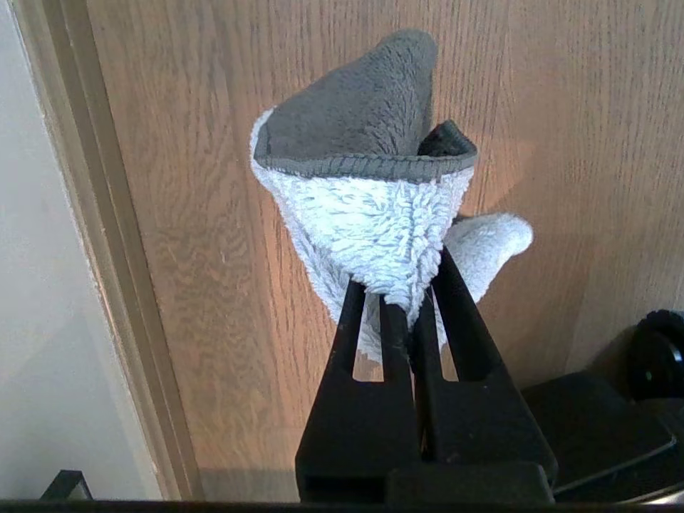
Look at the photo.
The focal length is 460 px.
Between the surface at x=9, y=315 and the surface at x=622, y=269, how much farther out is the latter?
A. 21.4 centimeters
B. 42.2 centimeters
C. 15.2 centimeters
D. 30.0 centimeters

C

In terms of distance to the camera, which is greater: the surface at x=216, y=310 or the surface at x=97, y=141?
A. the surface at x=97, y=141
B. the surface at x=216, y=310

B

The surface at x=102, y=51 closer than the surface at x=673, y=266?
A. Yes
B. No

A

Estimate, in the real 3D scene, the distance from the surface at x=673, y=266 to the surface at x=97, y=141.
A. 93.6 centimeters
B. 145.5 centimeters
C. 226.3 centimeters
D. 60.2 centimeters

D

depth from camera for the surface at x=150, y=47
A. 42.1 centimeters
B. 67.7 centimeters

A

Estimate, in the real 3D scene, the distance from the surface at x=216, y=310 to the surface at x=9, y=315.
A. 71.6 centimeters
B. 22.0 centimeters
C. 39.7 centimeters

B

